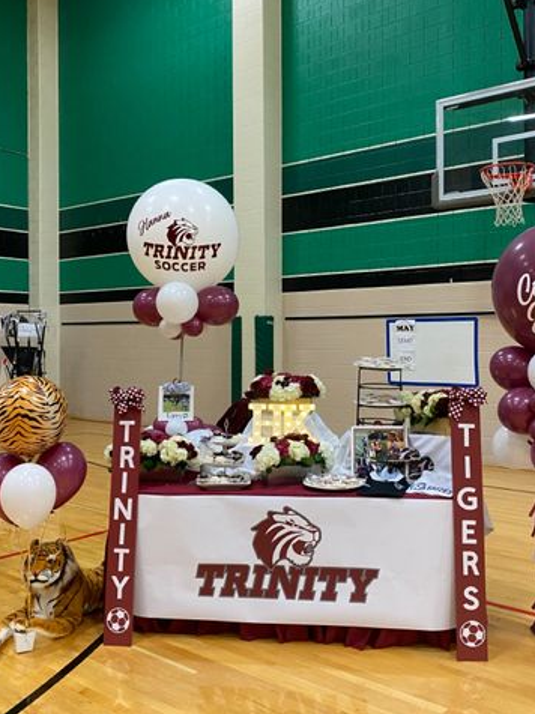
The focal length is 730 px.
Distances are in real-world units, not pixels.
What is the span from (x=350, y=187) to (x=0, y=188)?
18.2 feet

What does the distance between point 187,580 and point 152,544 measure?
0.64 ft

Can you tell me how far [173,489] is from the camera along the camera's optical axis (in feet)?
9.51

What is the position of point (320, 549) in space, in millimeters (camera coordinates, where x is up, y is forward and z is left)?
(-727, 2757, -203)

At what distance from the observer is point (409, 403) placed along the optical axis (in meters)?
3.57

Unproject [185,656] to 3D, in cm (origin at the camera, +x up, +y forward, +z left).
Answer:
(-112, 275, 31)

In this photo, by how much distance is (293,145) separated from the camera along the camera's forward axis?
8.42 m

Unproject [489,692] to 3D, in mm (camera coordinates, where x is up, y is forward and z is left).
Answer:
(-1116, 2416, -739)

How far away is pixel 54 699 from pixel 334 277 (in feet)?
20.1

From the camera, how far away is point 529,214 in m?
6.57

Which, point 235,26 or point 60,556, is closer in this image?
point 60,556

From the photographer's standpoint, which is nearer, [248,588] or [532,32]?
[248,588]

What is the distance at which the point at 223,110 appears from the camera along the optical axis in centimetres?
893

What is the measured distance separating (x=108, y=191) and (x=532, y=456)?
8.76 meters

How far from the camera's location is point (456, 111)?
22.5ft

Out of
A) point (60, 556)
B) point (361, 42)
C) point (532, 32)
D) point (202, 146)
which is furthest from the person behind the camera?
point (202, 146)

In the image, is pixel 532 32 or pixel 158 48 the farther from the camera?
pixel 158 48

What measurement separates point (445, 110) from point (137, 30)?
5.04m

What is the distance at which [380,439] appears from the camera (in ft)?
10.5

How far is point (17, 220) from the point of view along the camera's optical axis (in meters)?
10.9

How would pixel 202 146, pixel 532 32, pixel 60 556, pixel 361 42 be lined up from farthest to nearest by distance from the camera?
pixel 202 146 > pixel 361 42 > pixel 532 32 > pixel 60 556

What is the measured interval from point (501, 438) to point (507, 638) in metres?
0.79

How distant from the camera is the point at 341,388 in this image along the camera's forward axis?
8022mm
